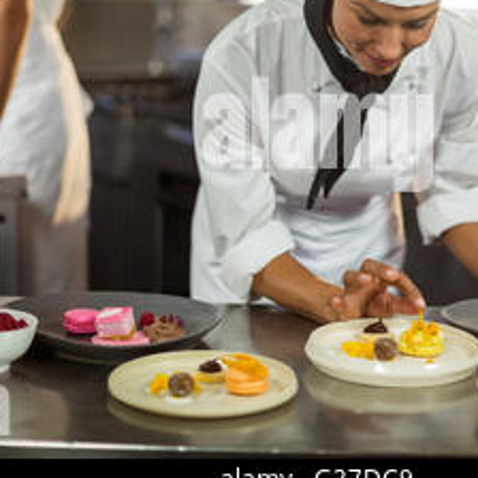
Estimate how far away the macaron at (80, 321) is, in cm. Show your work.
Opposite edges: (62, 321), (96, 321)
Real span ~ 4.5 cm
Span in pixels = 96 - 62 = 34 px
Focal length ~ 1220 px
Distance from the camera = focal length * real span / span in pixels = 1220 * 4.5 / 34 = 161.5 cm
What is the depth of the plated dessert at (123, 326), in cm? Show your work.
Opposite edges: (63, 326), (183, 326)
Real span ~ 16.1 cm
Span in pixels = 183 - 63 = 120 px
Distance from the camera = focal length * real span / span in pixels = 1220 * 16.1 / 120 = 163.7 cm
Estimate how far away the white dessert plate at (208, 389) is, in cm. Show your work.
Opposite edges: (107, 384), (299, 384)
Real span ~ 22.6 cm
Span in pixels = 299 - 107 = 192 px
Distance from the camera = focal length * real span / span in pixels = 1220 * 22.6 / 192 = 143.6 cm
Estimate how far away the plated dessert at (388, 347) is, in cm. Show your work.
Opposite edges: (341, 343), (444, 345)
Real span ~ 13.4 cm
Span in pixels = sqrt((444 - 341)**2 + (345 - 343)**2) = 103 px
Distance from the camera = focal length * real span / span in pixels = 1220 * 13.4 / 103 = 158.7 cm
